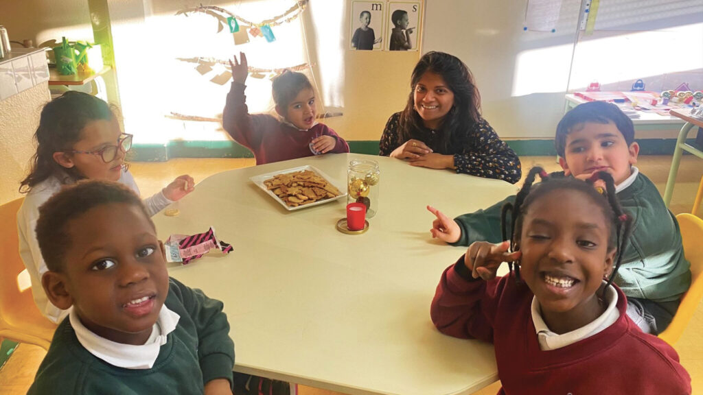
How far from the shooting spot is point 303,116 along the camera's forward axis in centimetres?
209

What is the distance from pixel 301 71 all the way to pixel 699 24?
9.72ft

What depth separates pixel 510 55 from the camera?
368 cm

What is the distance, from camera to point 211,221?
1.48 m

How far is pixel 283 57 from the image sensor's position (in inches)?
139

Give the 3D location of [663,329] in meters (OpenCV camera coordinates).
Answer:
(0.75, 0.32, 1.20)

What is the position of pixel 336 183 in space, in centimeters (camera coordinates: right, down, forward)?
(-5, -5, 174)

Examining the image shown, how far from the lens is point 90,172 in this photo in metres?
1.30

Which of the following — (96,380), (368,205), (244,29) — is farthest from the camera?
(244,29)

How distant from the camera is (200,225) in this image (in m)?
1.45

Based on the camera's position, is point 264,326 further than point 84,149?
No

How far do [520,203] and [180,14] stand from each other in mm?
3161

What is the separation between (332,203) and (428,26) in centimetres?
239

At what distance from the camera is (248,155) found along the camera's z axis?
3.94 metres

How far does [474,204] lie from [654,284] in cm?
57

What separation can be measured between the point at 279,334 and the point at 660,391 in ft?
2.23

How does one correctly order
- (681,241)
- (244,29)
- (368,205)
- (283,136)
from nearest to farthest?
(681,241) → (368,205) → (283,136) → (244,29)

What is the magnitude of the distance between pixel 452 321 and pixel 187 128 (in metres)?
3.22

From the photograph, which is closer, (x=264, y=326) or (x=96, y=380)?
(x=96, y=380)

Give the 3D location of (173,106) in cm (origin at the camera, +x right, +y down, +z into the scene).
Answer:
(-132, -67, 368)

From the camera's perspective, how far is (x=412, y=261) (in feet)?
4.20

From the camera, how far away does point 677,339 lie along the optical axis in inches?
47.3

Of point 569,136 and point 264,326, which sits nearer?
point 264,326
